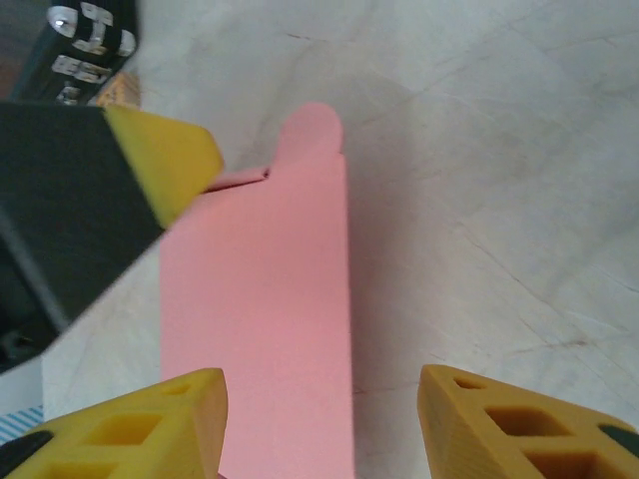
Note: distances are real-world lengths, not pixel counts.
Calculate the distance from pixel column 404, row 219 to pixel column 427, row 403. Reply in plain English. Pixel column 404, row 219 and pixel column 427, row 403 are 100 millimetres apart.
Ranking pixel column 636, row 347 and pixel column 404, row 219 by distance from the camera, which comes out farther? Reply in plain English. Seen from the camera, of pixel column 636, row 347 and pixel column 404, row 219 the further one is pixel column 404, row 219.
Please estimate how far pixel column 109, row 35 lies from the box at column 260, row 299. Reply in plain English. The distance of pixel column 109, row 35 from the box at column 260, row 299 is about 286 millimetres.
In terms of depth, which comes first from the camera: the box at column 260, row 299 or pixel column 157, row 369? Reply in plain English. Of the box at column 260, row 299 and pixel column 157, row 369, the shallower in depth is the box at column 260, row 299.
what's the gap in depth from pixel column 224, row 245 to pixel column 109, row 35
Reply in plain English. Pixel column 109, row 35 is farther from the camera than pixel column 224, row 245 by 130 millimetres.
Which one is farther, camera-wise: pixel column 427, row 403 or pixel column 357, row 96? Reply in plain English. Ranking pixel column 427, row 403 and pixel column 357, row 96 by depth, the farther comes out as pixel column 357, row 96.
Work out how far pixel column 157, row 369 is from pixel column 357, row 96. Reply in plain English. A straight line from pixel column 157, row 369 to pixel column 357, row 96 would be 262 millimetres long.
